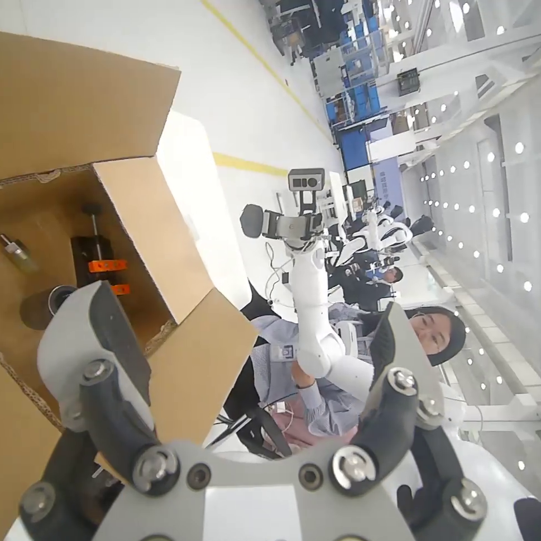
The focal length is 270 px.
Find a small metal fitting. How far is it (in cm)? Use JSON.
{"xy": [17, 255], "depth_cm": 34.9}
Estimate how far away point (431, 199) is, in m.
7.479
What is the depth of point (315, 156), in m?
5.505
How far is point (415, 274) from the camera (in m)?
7.175
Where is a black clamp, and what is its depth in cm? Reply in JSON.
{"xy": [100, 259], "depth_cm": 43.8}
